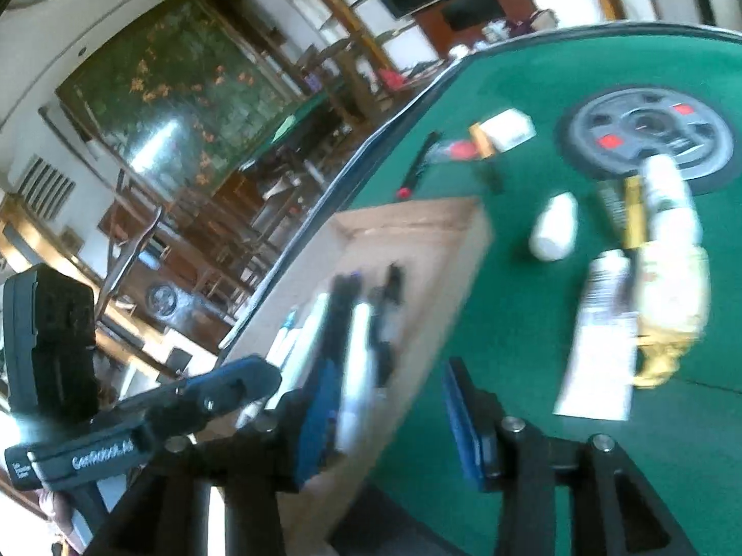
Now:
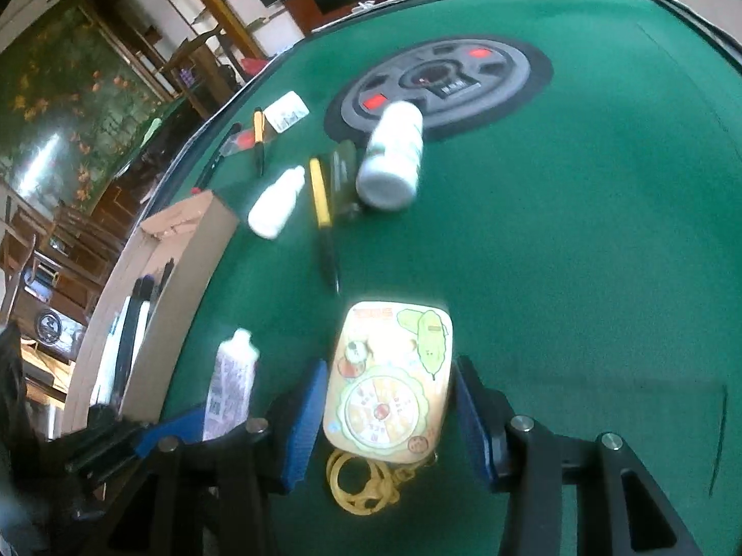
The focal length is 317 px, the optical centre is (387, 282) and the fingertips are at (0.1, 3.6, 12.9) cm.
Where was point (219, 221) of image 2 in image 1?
[483, 233]
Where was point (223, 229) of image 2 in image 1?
[483, 242]
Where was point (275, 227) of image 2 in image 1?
[560, 252]
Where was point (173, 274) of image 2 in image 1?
[431, 279]
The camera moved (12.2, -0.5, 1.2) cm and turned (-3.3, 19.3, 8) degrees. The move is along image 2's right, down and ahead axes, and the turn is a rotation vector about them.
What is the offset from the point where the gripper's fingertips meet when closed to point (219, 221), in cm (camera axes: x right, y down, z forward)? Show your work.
In image 1: (483, 233)
Lens distortion: too large to triangulate
Depth ≈ 23.7 cm
Right of the camera ≈ -14.2 cm
Down from the camera ≈ -5.1 cm
Offset = (right, down, depth) - fingertips = (-14.2, -5.1, 23.7) - (0.1, 3.6, 12.9) = (-14.3, -8.7, 10.8) cm
Would the fingertips close on that exact spot? no
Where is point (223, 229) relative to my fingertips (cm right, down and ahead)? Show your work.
In image 1: (483, 242)
Lens distortion: too large to triangulate
Depth ≈ 24.2 cm
Right of the camera ≈ -14.1 cm
Down from the camera ≈ -4.5 cm
Offset = (right, down, depth) - fingertips = (-14.1, -4.5, 24.2) - (0.1, 3.6, 12.9) = (-14.2, -8.1, 11.3) cm
Would the fingertips close on that exact spot? no
